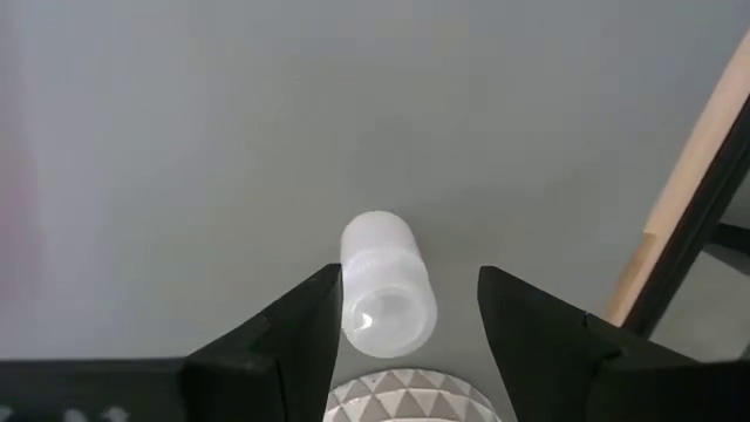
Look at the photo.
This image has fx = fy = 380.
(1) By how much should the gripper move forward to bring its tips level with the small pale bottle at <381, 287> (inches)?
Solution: 0.4 inches
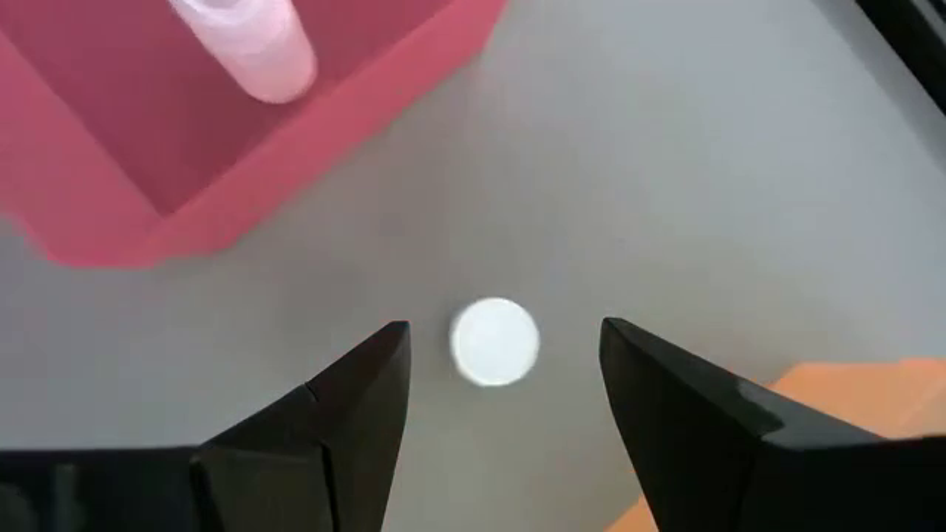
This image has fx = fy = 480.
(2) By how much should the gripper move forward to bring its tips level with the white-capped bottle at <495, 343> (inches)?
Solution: 3.2 inches
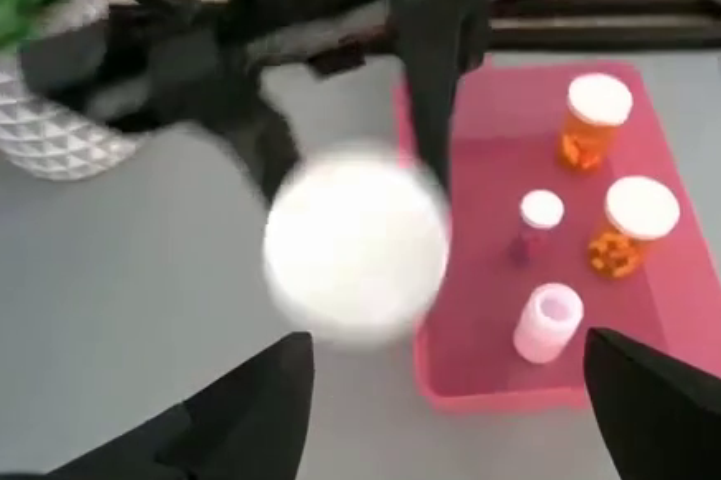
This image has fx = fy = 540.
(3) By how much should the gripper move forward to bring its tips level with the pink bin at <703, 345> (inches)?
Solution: 7.5 inches
